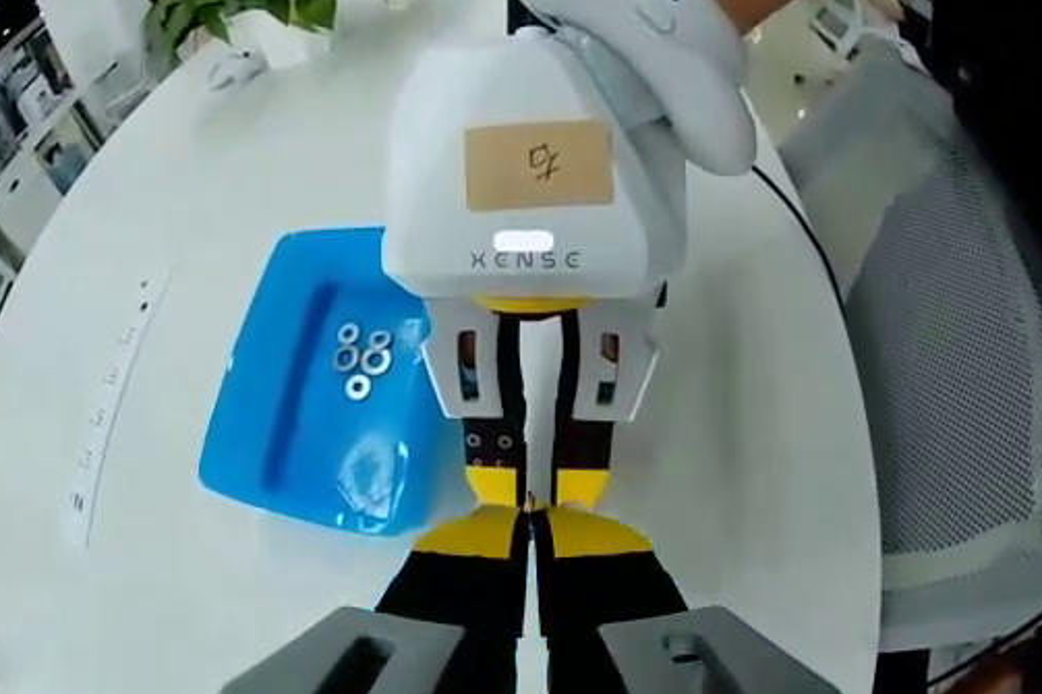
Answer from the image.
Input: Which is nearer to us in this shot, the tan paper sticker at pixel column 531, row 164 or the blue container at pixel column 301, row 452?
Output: The tan paper sticker
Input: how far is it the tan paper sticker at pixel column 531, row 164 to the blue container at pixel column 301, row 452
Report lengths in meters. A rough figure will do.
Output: About 0.23 meters
